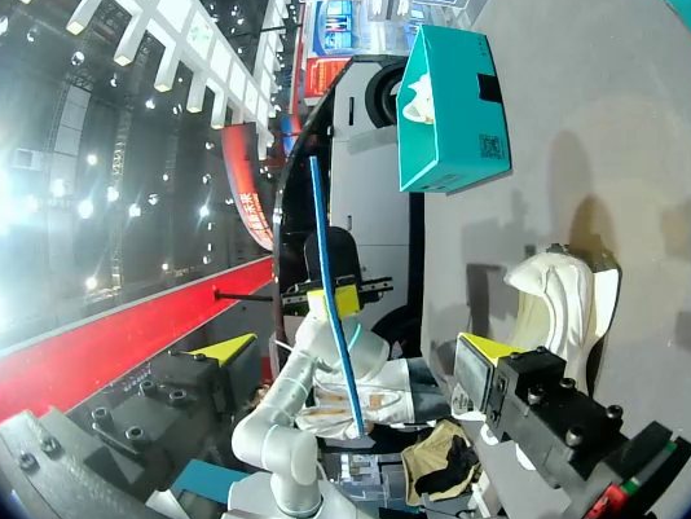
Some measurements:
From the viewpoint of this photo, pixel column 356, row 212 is 2680 mm away.
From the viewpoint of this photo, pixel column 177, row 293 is 5238 mm away.
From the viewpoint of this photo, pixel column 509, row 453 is 336 mm away.
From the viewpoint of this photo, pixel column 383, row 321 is 2792 mm away.
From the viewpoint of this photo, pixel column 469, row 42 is 361 mm away.
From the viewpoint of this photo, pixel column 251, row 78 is 5868 mm away.
